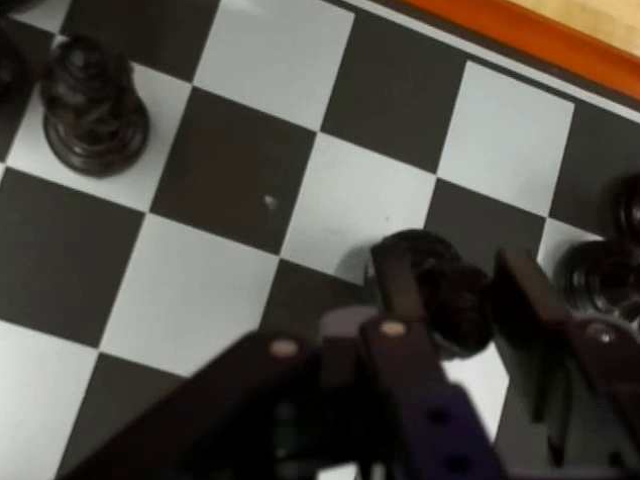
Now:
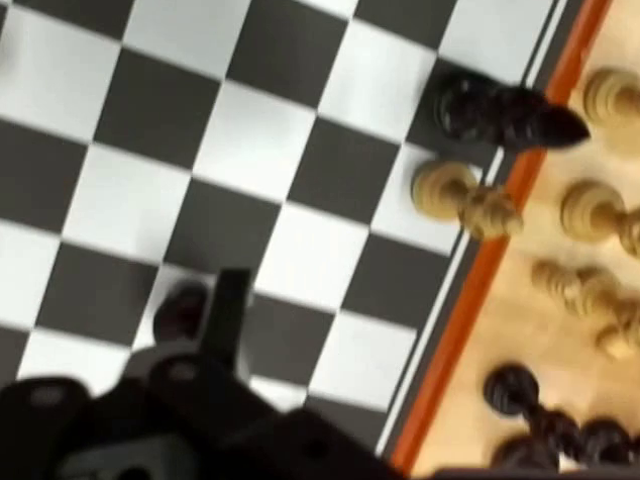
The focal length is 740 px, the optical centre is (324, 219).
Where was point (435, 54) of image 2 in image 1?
out of view
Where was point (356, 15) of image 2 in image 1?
hidden
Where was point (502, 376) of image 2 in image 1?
out of view
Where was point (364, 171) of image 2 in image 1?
out of view
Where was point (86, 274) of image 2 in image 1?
out of view
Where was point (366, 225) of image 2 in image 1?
out of view
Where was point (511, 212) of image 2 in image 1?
out of view
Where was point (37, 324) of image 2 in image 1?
out of view
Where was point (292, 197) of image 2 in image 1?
out of view
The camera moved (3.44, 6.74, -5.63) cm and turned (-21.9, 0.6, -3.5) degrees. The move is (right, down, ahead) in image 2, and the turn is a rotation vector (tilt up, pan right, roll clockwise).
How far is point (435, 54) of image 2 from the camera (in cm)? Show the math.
Same point in image 1: out of view, so can't triangulate
Depth ≈ 30.3 cm
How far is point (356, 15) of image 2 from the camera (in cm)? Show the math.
Same point in image 1: hidden, so can't triangulate
Depth ≈ 29.1 cm
